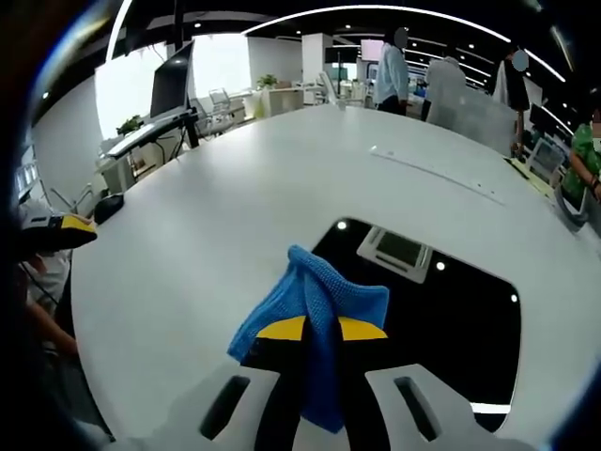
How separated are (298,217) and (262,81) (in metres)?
4.145

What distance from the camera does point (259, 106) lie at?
3182mm

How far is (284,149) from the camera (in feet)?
1.228

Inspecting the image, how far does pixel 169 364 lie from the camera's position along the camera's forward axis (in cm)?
9.8

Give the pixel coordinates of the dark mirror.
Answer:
(441,319)

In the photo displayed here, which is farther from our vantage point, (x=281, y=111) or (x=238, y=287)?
(x=281, y=111)

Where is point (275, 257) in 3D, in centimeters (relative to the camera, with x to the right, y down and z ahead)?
(-3.4, 2.5, 17.8)

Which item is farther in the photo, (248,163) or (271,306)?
(248,163)

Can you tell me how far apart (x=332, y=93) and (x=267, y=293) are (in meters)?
2.195

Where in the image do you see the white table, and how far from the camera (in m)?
(235, 197), 0.253 m

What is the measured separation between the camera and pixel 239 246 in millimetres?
189

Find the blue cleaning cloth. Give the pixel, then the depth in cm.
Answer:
(315,315), 11.1 cm

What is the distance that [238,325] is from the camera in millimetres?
130

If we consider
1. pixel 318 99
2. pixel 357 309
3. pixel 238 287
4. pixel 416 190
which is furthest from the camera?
pixel 318 99

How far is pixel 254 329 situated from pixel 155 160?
346.7 centimetres

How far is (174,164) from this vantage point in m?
0.384

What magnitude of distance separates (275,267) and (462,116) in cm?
104.2

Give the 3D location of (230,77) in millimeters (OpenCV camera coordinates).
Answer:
(-1963, -3668, 3375)

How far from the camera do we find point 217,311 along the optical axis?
13.8 cm

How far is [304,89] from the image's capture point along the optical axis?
2.876 meters
